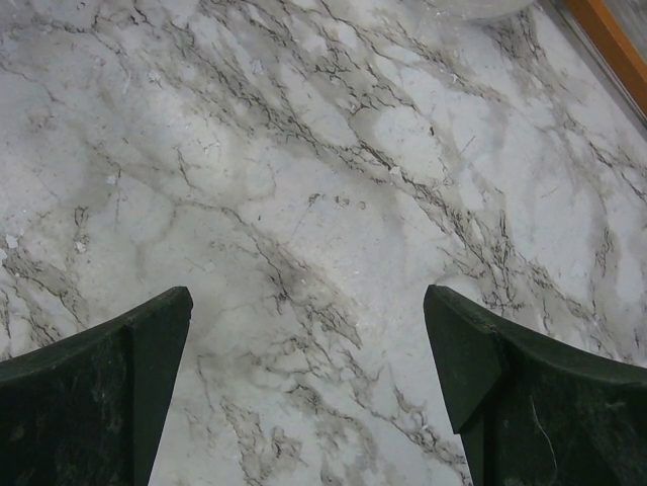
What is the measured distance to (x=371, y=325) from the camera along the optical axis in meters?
0.287

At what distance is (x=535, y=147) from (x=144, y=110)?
0.298 metres

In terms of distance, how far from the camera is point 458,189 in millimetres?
307

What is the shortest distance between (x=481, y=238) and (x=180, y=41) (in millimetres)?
260

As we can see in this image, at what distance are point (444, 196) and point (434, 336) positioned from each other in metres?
0.186

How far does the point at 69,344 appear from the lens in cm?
9.2

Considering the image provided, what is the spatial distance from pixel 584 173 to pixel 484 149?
0.097 metres

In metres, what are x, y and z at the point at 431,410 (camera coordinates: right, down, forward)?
(0.079, 0.123, 0.295)

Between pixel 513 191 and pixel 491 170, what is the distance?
0.082 ft

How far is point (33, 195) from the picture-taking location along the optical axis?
24.2cm

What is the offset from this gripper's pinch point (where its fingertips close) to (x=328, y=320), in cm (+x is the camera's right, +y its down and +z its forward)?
(0.9, 3.5, 13.1)

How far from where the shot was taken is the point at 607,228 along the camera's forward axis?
337 mm

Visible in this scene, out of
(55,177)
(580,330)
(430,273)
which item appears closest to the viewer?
(55,177)

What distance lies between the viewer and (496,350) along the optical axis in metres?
0.090

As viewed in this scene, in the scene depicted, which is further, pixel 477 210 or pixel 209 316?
pixel 477 210

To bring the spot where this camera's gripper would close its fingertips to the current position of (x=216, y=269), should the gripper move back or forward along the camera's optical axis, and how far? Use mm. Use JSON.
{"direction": "forward", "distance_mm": 116}

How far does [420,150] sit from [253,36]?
5.69 inches

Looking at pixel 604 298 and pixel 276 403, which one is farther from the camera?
pixel 604 298

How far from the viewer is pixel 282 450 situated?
0.270 meters

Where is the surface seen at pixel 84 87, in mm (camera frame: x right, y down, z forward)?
(-154, -100, 251)

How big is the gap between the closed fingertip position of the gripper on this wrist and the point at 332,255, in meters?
0.134

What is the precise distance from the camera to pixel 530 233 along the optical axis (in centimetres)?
32.0

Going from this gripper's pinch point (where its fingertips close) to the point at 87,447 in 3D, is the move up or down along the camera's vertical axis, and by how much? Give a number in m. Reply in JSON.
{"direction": "down", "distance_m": 0.024}

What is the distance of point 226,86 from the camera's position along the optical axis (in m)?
0.271

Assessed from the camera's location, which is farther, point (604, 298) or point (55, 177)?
point (604, 298)

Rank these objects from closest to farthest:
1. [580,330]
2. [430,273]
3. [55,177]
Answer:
[55,177] < [430,273] < [580,330]

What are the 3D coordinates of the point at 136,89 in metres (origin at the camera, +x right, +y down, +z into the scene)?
(-0.123, -0.101, 0.258)
